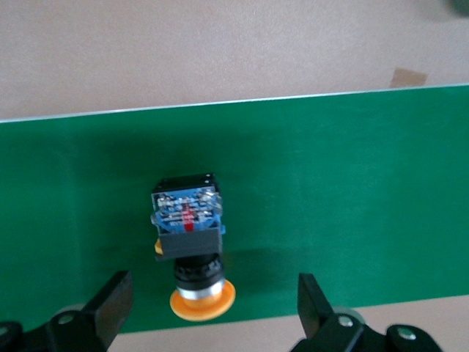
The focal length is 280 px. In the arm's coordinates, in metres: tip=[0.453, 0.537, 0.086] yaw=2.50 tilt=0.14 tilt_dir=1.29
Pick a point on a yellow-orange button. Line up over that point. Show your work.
Yellow-orange button: pixel (203, 303)
Where the gripper would land: (217, 280)
Gap right in the picture ≈ -0.009 m
Gap up in the picture ≈ -0.010 m
Picture right, in the arm's axes = (cos(yaw), sin(yaw)) = (cos(2.50), sin(2.50)) = (-0.801, 0.598)
Picture up, in the arm's axes = (-sin(yaw), cos(yaw)) = (-0.598, -0.801)
Move = gap right · picture right + gap up · picture up = -0.009 · (-0.801, 0.598) + (-0.010) · (-0.598, -0.801) = (0.013, 0.003) m
Target = tip + move = (0.453, 0.537) + (0.013, 0.003) = (0.466, 0.540) m
Length of the move = √(0.013² + 0.003²) = 0.013 m
Lined up to begin with (within 0.02 m)? 0.013 < 0.02, so yes
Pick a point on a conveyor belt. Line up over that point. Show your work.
Conveyor belt: pixel (330, 191)
Where the gripper would land: (217, 280)
Gap right in the picture ≈ 0.071 m
Gap up in the picture ≈ 0.045 m
Picture right, in the arm's axes = (cos(yaw), sin(yaw)) = (cos(2.50), sin(2.50)) = (-0.801, 0.598)
Picture up, in the arm's axes = (-sin(yaw), cos(yaw)) = (-0.598, -0.801)
Move = gap right · picture right + gap up · picture up = 0.071 · (-0.801, 0.598) + 0.045 · (-0.598, -0.801) = (-0.084, 0.006) m
Target = tip + move = (0.453, 0.537) + (-0.084, 0.006) = (0.369, 0.543) m
Length of the move = √((-0.084)² + 0.006²) = 0.084 m
Lined up to begin with (within 0.02 m)? 0.084 ≥ 0.02, so no
